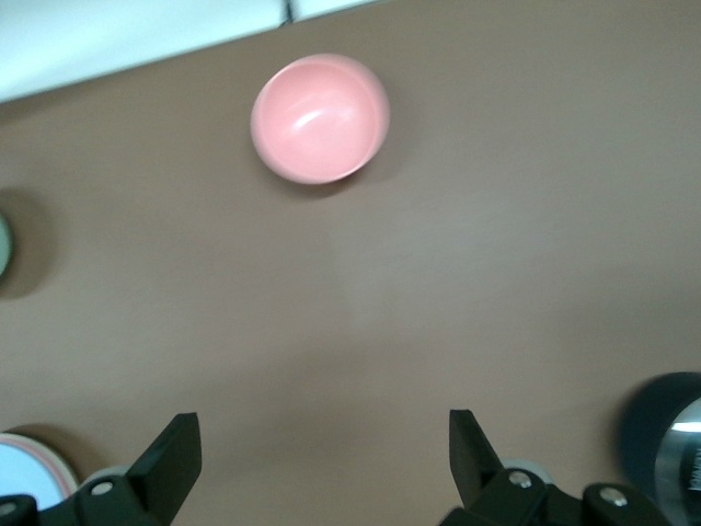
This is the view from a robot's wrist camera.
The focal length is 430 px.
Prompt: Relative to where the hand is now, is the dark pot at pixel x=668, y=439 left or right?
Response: Right

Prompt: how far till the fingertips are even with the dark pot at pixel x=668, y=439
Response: 7.4 in

